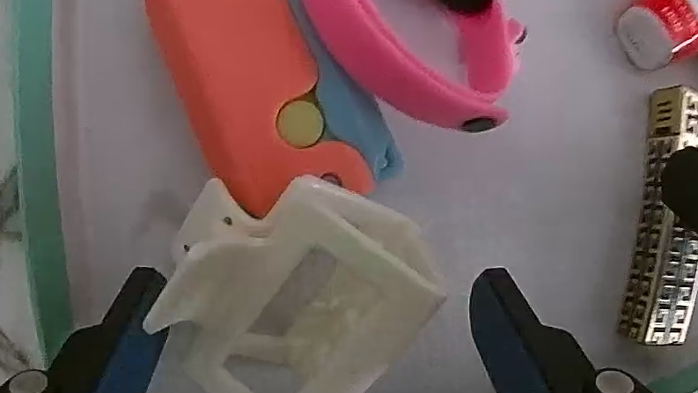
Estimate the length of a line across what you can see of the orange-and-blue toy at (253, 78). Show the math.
True size ≈ 3.3 cm
Edge pixels: (185, 111), (322, 46)
Size in the image = √((322 − 185)² + (111 − 46)²) = 152 px
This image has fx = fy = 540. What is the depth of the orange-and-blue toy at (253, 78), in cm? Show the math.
Depth = focal length × true size / size in the image = 540 × 3.3 / 152 = 11.7 cm
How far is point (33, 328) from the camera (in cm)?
12.5
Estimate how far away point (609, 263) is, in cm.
14.4
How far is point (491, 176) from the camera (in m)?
0.141
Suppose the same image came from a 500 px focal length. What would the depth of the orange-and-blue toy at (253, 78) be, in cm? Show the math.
Depth = focal length × true size / size in the image = 500 × 3.3 / 152 = 10.9 cm
